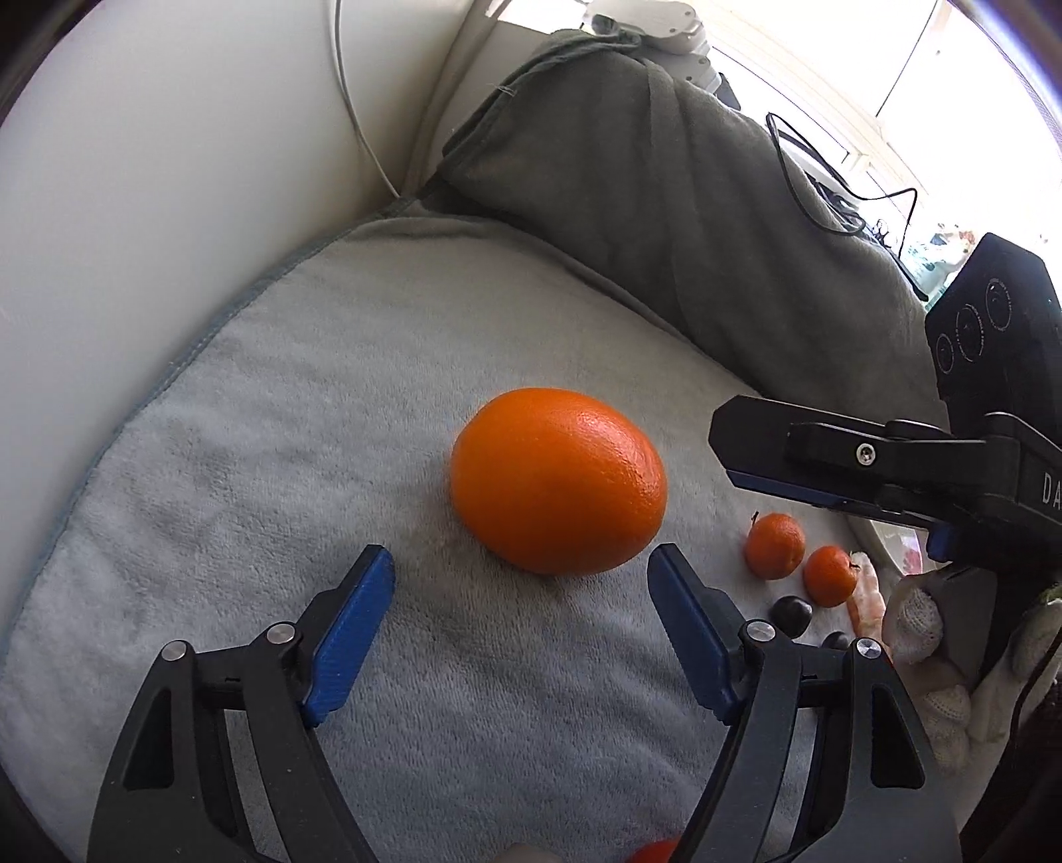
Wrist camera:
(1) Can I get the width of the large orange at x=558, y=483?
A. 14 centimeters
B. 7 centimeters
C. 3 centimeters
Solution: B. 7 centimeters
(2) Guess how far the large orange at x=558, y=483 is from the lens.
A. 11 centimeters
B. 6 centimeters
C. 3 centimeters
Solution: A. 11 centimeters
